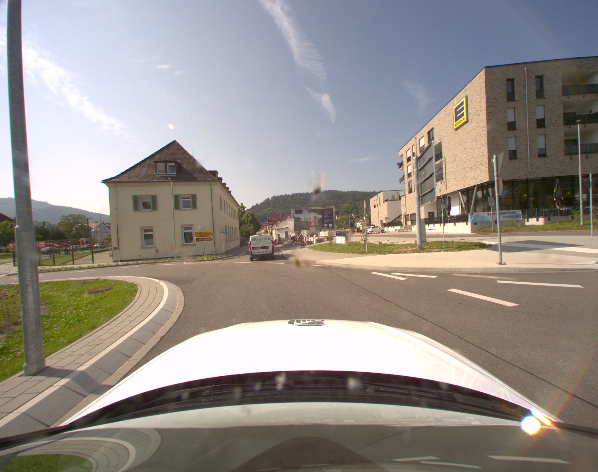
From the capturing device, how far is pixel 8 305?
5.09m

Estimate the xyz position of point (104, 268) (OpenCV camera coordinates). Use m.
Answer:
(-16.06, 2.67, 18.12)

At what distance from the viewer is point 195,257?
21954mm

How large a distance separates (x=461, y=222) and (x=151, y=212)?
3409 cm

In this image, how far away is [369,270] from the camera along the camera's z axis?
29.1 feet

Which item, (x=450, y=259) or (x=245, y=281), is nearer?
(x=245, y=281)

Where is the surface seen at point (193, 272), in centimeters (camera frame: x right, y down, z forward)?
(-520, 178, 1064)

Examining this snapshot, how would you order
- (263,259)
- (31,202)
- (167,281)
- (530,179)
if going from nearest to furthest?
(31,202), (167,281), (263,259), (530,179)

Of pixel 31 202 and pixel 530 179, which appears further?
pixel 530 179

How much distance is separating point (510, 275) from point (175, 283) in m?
10.6

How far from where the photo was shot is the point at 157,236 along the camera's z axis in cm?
2511

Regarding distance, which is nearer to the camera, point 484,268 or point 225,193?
point 484,268

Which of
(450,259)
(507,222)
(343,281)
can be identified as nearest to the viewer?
(343,281)

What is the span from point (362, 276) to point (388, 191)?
2363 inches

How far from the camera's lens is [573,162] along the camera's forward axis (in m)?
23.6

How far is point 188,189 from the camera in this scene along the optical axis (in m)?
25.7

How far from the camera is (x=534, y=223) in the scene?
69.9 feet

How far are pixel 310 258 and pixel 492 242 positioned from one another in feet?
36.3

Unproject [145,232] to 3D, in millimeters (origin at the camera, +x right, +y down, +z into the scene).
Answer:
(-17672, -223, 25109)

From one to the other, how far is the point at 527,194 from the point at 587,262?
25.5 m

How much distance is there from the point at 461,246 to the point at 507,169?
61.3ft

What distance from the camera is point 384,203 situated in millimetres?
61703

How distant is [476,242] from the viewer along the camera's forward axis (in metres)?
13.7
